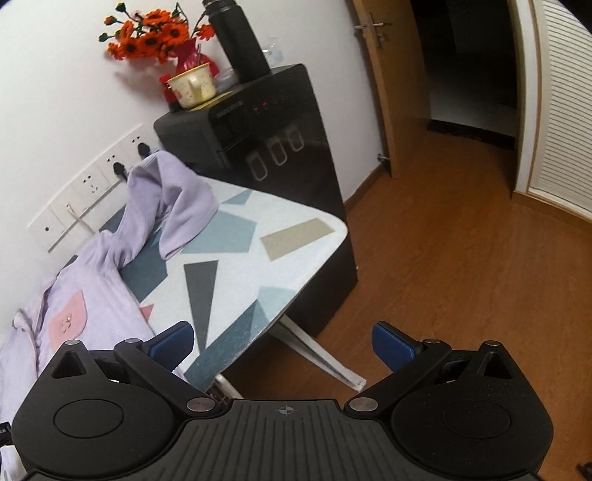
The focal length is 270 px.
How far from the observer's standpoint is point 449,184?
1447mm

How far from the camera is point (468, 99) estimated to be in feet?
5.175

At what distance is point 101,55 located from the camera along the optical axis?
398 mm

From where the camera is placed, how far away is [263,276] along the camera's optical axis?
309mm

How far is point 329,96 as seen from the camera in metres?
1.030

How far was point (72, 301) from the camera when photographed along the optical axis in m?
0.384

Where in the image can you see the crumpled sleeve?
[174,207]

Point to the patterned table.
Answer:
(259,237)

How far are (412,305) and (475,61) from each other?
2040mm

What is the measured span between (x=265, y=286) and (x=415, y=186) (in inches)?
61.04

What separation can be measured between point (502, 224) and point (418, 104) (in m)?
0.956

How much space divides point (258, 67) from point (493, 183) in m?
1.577

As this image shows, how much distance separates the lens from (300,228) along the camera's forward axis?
345 mm

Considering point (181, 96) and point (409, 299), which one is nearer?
point (181, 96)

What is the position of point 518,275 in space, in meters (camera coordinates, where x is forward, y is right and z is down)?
(0.915, 1.052, 0.082)

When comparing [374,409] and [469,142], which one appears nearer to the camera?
[374,409]

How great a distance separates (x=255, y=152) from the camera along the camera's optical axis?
22.30 inches

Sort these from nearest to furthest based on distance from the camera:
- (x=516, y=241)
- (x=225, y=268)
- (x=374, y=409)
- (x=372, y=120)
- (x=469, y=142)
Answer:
(x=374, y=409) → (x=225, y=268) → (x=516, y=241) → (x=372, y=120) → (x=469, y=142)

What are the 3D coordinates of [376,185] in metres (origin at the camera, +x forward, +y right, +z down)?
(1.658, 0.587, -0.459)
